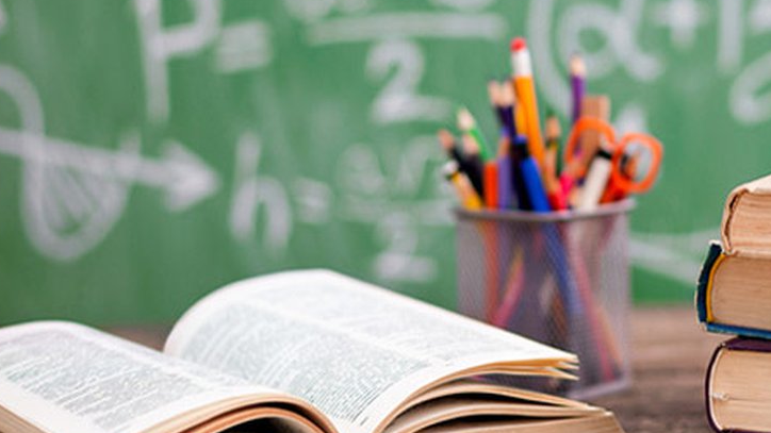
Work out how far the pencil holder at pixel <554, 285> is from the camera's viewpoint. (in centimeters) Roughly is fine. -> Roughly 118 cm
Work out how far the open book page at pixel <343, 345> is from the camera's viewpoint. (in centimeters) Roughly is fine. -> Roughly 102 cm
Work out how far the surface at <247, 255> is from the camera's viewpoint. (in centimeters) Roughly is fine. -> Roughly 147 cm
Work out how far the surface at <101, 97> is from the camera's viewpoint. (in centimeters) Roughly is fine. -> Roughly 145 cm
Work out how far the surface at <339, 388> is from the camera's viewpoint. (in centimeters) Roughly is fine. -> Roughly 98 cm
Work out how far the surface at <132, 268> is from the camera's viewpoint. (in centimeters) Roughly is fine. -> Roughly 146 cm
